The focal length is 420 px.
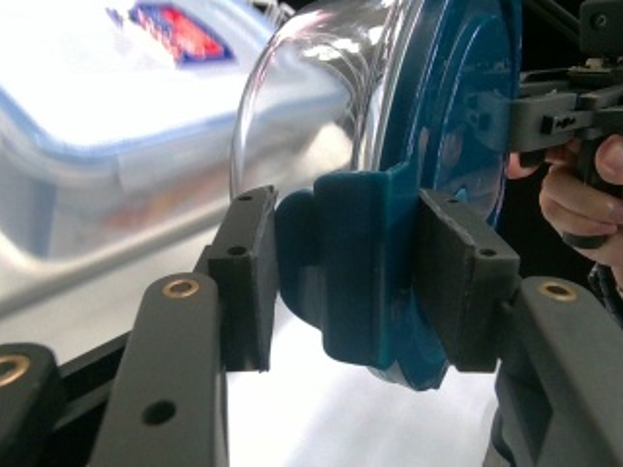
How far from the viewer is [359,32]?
5.01 inches

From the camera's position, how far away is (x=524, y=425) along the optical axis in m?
0.071

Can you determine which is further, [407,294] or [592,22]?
[592,22]

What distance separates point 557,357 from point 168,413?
0.177 ft

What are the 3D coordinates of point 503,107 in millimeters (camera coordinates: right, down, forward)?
(82, -54, 180)

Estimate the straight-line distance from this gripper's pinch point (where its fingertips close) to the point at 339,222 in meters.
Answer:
0.011

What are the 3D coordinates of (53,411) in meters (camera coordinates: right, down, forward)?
(-0.037, 0.026, 0.061)

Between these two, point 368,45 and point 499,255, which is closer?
point 499,255

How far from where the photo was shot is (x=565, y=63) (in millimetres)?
1061

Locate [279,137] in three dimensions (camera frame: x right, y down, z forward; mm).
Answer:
(-11, -33, 146)

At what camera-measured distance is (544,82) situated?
0.242 m

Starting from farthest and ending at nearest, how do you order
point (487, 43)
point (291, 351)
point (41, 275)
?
point (291, 351)
point (41, 275)
point (487, 43)

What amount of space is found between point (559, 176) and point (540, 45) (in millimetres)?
1038

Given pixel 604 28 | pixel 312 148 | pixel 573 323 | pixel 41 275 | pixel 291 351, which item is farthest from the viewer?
pixel 291 351

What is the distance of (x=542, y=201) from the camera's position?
27.5 cm

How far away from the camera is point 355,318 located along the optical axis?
4.44 inches

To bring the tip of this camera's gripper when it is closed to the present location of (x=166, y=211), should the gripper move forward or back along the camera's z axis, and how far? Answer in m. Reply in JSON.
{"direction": "forward", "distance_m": 0.082}

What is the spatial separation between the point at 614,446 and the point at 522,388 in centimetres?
2.9

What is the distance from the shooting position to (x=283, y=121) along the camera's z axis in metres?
0.146

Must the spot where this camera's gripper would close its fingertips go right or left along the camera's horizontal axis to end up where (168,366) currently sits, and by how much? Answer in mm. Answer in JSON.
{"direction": "left", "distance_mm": 31}

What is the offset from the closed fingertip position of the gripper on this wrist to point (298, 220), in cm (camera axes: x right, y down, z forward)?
(-1.5, -0.5, 0.1)

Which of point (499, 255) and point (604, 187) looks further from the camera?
point (604, 187)

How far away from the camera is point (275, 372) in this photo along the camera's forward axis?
0.419 metres

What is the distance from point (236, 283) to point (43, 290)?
33.9 centimetres

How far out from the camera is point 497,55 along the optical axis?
16.6cm

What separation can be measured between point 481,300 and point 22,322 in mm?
357

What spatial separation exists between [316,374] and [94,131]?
359 millimetres
